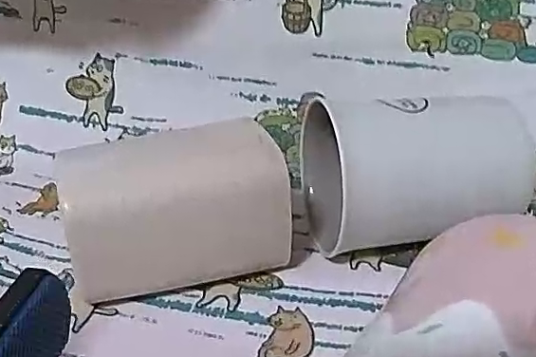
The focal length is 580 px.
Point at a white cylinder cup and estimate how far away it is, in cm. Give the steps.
Location: (390, 172)
Edges: (417, 240), (418, 97)
Apparent span = sqrt((418 - 417)^2 + (240 - 97)^2) = 143 px
Real span ≈ 7.1 cm
Depth = focal length * real span / apparent span = 580 * 7.1 / 143 = 28.8 cm
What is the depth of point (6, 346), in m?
0.08
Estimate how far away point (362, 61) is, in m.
0.36
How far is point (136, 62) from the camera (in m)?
0.39
